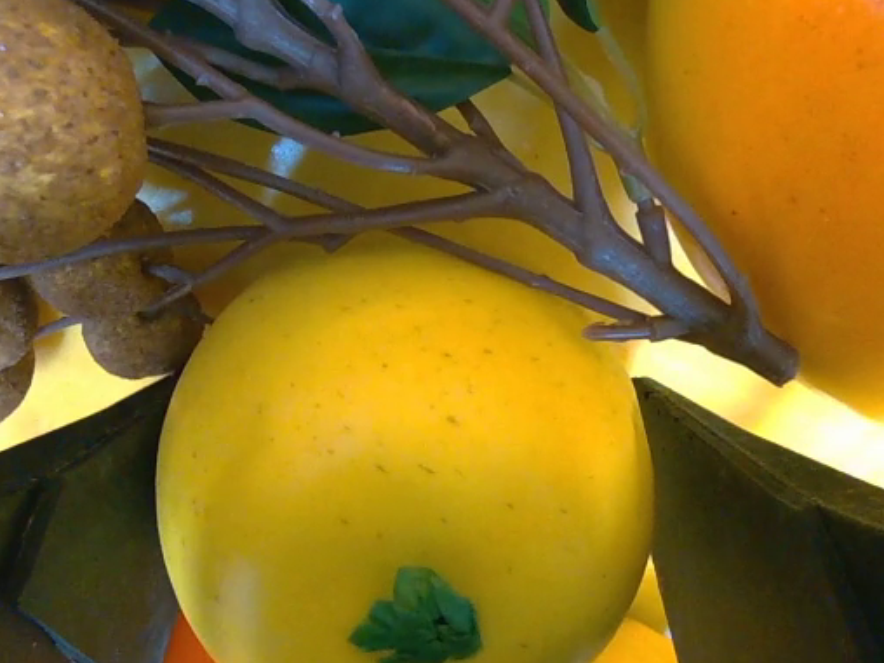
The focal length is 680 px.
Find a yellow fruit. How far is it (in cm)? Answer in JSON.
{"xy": [388, 408], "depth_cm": 8.6}
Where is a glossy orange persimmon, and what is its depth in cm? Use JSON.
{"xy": [810, 21], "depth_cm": 6.7}
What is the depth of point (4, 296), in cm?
11.0
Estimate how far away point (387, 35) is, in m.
0.082
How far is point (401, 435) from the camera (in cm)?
8.6
